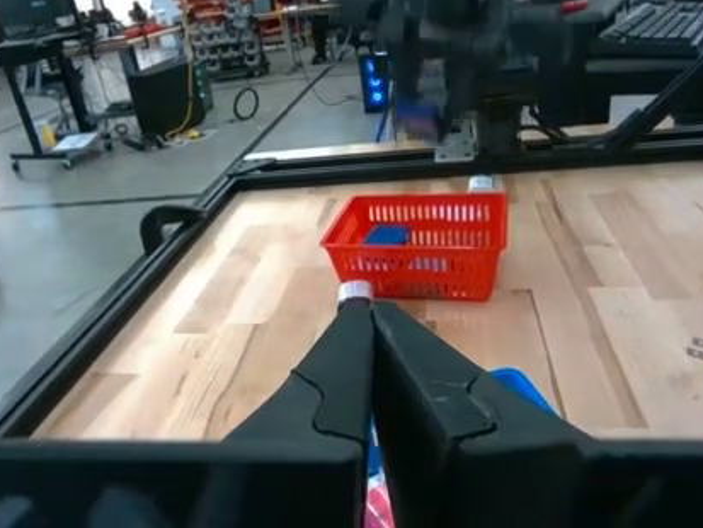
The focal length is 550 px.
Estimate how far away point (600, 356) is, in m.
0.378
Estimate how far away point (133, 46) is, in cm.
443.1
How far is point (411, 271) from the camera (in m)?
0.459
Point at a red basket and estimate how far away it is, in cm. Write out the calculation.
Location: (441, 266)
Edges: (322, 246), (504, 246)
Apparent size = 504 − 322 = 182 px
Real size ≈ 14.7 cm
Distance from the camera = focal length × real size ÷ apparent size = 550 × 14.7 ÷ 182 = 44.4 cm
